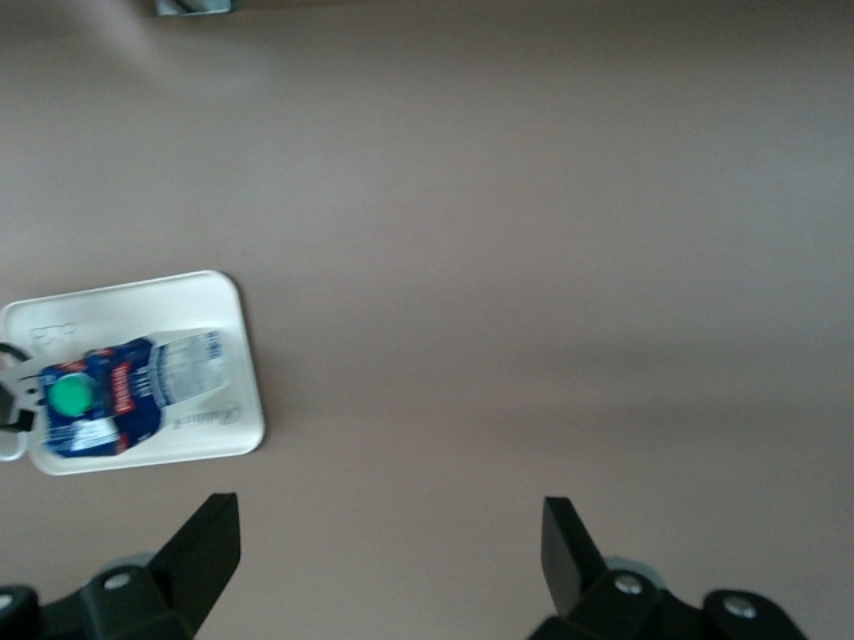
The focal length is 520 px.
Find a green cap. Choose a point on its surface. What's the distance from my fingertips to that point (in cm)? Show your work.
Where the fingertips would meet: at (396, 509), depth ≈ 16.4 cm
Green cap: at (70, 394), depth ≈ 41.6 cm
Forward = object depth − fingertip depth = 41.6 − 16.4 = 25.2 cm
Right of the fingertips ≈ -28.2 cm
Down from the fingertips ≈ -0.1 cm
Total distance = √(forward² + right² + down²) = √(25.2² + (-28.2)² + (-0.1)²) = 37.8 cm
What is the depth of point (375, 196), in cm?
56.5
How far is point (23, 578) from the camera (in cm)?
68.2
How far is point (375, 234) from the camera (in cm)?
57.0
